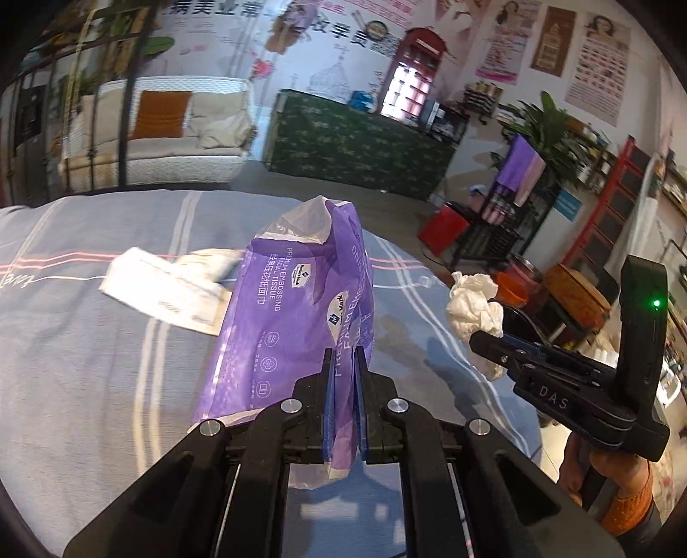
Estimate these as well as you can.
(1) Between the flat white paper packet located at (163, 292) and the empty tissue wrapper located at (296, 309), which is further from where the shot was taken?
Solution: The flat white paper packet
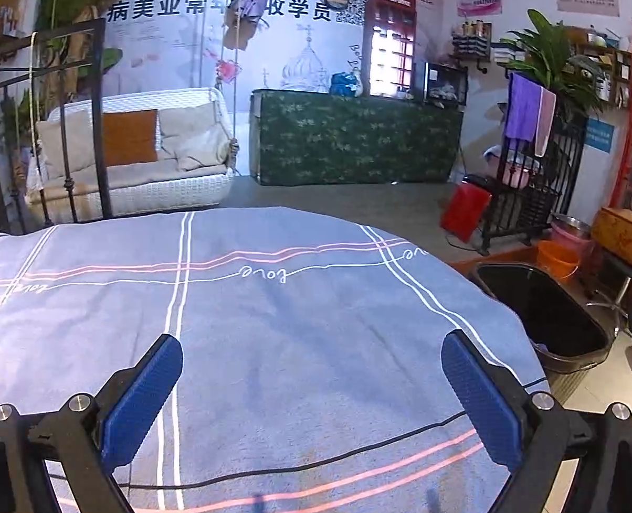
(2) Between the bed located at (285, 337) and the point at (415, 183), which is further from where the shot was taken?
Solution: The point at (415, 183)
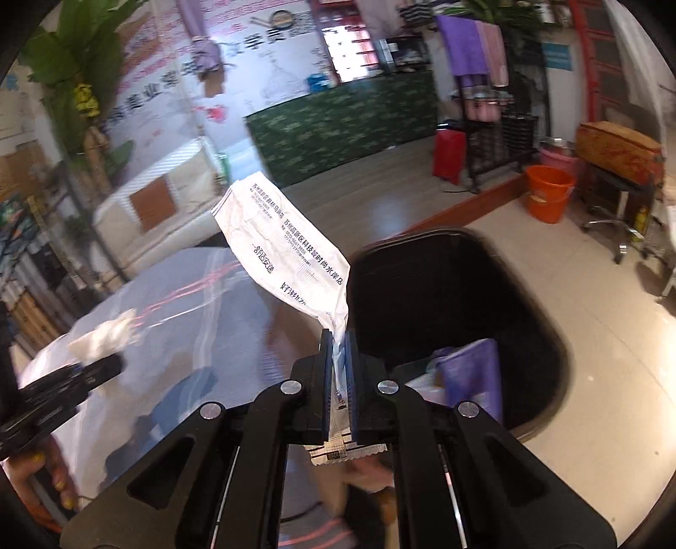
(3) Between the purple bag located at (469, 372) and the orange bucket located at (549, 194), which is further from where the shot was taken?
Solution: The orange bucket
